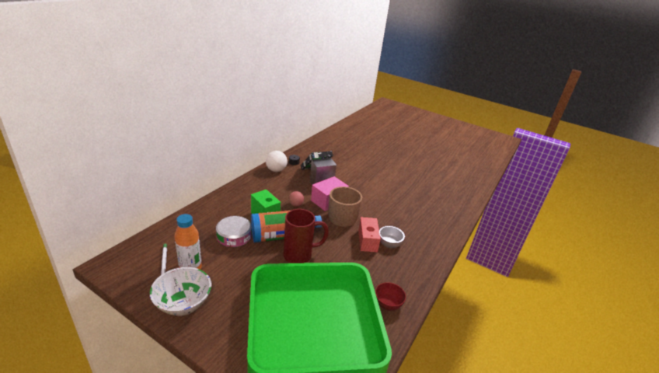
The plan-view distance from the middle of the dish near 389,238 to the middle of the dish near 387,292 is 0.20 m.
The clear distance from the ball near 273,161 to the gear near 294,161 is 0.03 m.
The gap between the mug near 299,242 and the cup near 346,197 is 0.11 m.
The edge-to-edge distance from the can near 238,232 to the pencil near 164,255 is 0.11 m.
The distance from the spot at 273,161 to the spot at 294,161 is 0.10 m.
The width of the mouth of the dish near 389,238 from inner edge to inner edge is 0.06 m.
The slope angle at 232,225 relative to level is 0°.
